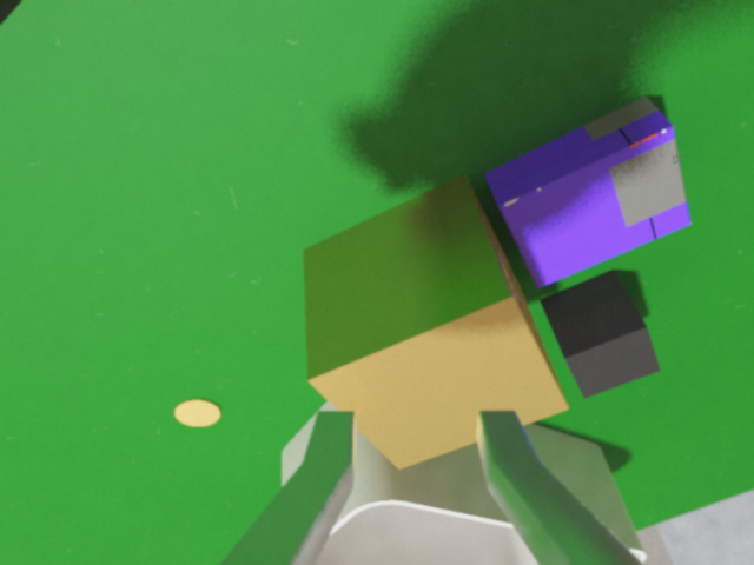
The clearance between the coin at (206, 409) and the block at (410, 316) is 9.6 centimeters.
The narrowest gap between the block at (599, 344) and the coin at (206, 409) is 17.7 centimeters.
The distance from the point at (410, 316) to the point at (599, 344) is 10.7 centimeters.
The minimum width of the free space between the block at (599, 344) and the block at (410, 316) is 1.5 centimeters.
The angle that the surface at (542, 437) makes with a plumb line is 0 degrees.
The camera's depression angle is 46 degrees.
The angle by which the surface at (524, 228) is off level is 0 degrees.
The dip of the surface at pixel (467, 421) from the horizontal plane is 0 degrees.
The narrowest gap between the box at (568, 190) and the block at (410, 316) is 0.7 centimeters.
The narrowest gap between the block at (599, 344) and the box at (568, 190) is 3.4 centimeters.
